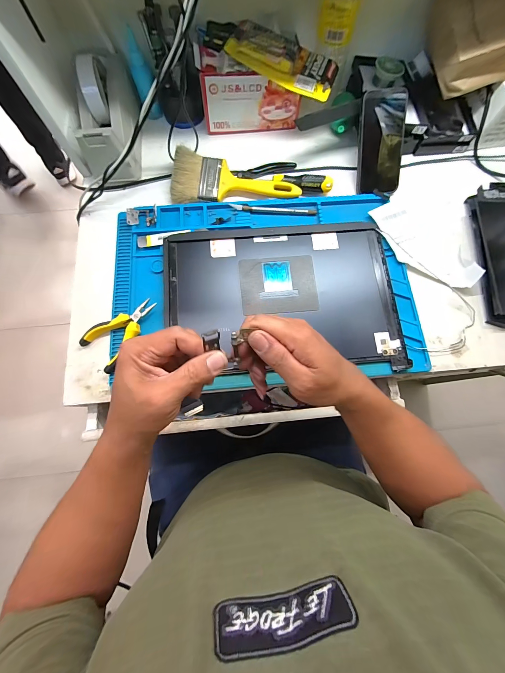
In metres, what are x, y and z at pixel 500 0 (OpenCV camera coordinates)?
(0.362, -0.490, 0.391)

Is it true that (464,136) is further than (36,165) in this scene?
No

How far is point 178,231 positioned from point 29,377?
4.095 feet

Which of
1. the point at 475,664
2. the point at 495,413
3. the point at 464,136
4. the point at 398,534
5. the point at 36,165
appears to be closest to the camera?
the point at 475,664

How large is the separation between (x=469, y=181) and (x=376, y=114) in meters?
0.390

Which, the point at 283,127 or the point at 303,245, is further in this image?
the point at 283,127

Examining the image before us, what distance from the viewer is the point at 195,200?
0.470 metres

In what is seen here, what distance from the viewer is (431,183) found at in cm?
54.4

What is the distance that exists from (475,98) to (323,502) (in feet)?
2.416

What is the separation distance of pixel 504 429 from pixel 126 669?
1.423m

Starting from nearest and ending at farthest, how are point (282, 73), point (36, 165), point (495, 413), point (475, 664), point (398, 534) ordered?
point (475, 664) → point (398, 534) → point (282, 73) → point (495, 413) → point (36, 165)

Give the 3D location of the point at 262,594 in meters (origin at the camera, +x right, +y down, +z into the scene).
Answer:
(0.008, 0.195, 0.203)

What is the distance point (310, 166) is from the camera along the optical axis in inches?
19.84

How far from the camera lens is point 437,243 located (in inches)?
19.46

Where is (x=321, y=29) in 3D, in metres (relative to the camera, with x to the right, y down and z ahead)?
(0.112, -0.495, 0.433)

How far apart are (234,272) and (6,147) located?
1446 mm

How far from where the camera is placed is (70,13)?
0.394 metres

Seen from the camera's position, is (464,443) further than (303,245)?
Yes

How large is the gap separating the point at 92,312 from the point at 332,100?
1.936 ft

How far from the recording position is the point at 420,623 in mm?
171

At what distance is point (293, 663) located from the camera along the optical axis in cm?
16.4

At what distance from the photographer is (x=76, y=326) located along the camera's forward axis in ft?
1.354

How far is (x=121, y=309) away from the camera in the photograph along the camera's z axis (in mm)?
423
